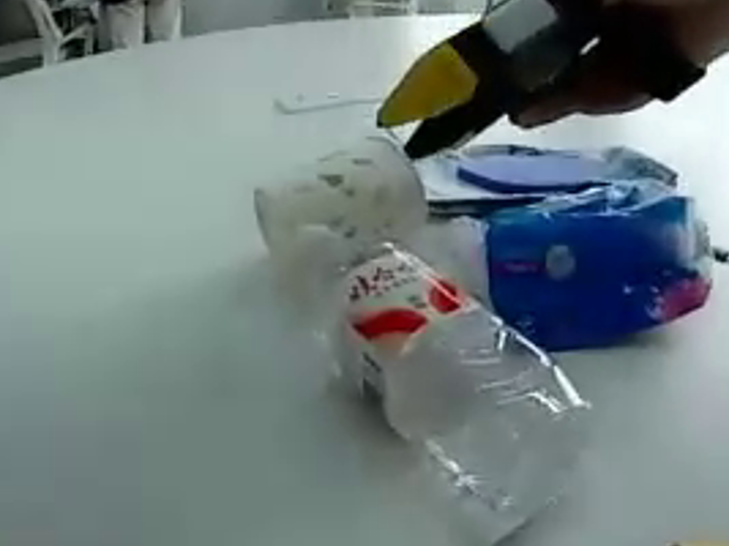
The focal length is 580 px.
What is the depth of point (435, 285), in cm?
23.1
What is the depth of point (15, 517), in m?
0.193
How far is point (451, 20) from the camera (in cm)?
115.1
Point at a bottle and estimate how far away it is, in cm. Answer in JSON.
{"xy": [460, 380], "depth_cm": 20.1}
